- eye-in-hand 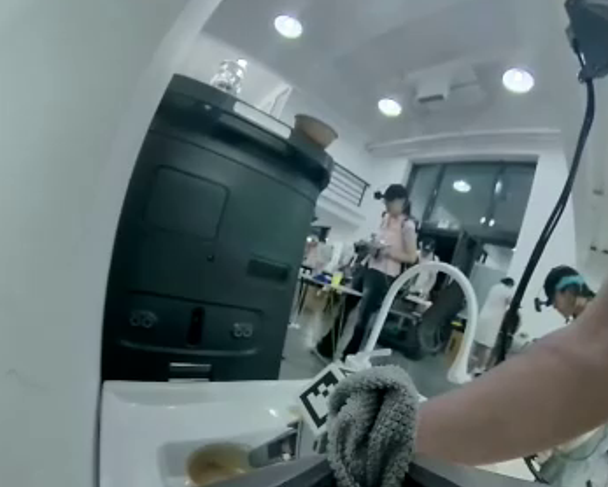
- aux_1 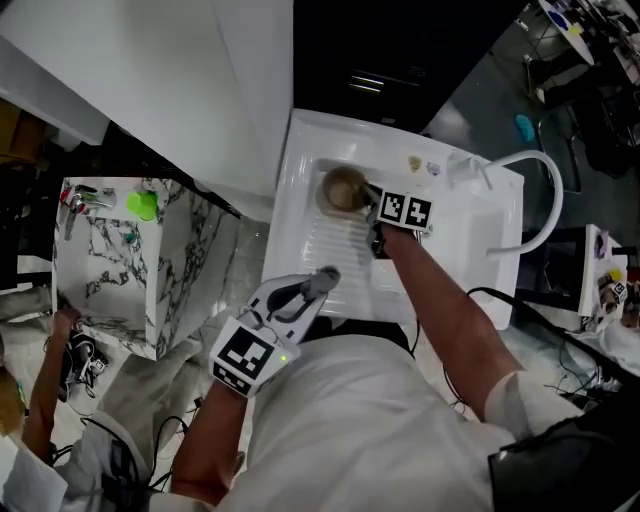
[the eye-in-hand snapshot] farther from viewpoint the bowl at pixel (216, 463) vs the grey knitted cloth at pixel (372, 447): The bowl.
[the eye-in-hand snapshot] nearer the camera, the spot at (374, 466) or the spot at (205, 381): The spot at (374, 466).
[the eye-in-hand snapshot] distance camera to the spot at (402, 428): 6.7 centimetres.
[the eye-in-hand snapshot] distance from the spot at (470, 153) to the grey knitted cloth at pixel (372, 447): 623.4 centimetres.
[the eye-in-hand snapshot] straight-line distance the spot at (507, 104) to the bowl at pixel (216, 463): 577.7 centimetres.
